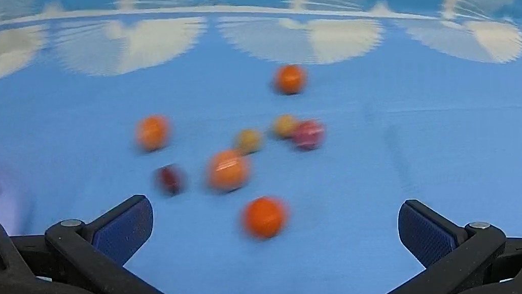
> would the orange @ (229,170) be more than 0.02 m across
Yes
